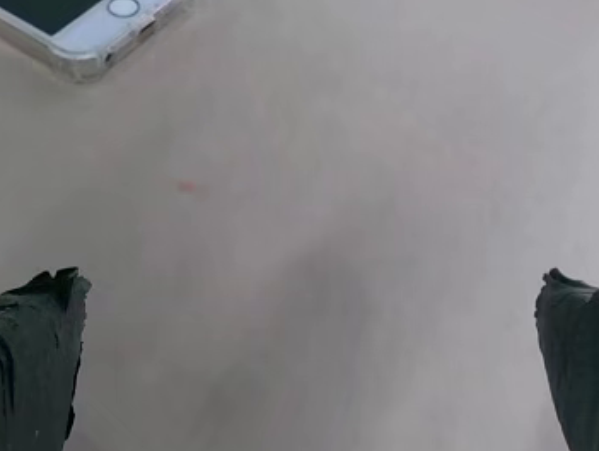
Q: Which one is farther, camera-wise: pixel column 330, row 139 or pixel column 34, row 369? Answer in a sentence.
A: Of pixel column 330, row 139 and pixel column 34, row 369, the one with the larger depth is pixel column 330, row 139.
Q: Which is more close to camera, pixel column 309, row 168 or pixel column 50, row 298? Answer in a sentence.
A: In the comparison between pixel column 309, row 168 and pixel column 50, row 298, the closer to the camera is pixel column 50, row 298.
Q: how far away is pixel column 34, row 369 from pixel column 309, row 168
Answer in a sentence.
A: Pixel column 34, row 369 lies at a distance from pixel column 309, row 168 of about 11.0 centimetres.
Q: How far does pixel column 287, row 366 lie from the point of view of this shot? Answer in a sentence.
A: The range from the camera to pixel column 287, row 366 is 14.2 centimetres.
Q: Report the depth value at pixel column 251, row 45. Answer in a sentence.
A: Along the camera's viewing axis, pixel column 251, row 45 is 20.1 centimetres out.
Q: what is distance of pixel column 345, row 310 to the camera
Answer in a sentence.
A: Pixel column 345, row 310 appears at a camera distance of 15.2 centimetres.
